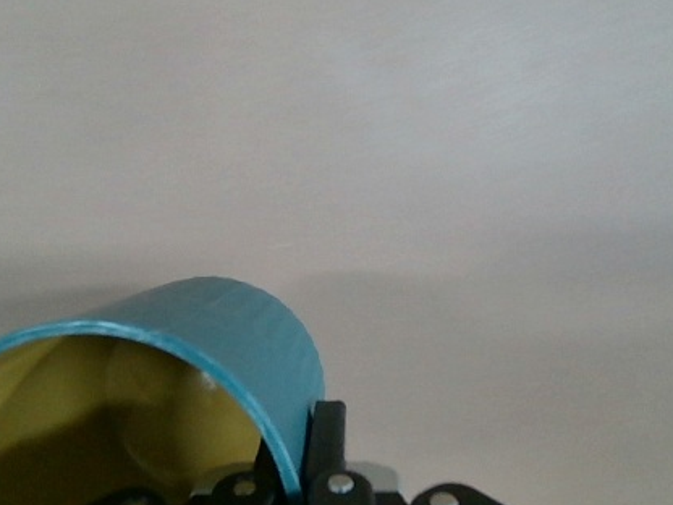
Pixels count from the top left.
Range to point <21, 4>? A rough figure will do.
Around 27 cm

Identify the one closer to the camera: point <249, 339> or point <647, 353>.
Point <249, 339>

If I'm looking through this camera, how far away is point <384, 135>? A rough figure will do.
Around 30 cm

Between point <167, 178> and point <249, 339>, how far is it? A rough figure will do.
Around 15 cm

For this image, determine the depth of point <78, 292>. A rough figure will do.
Around 29 cm

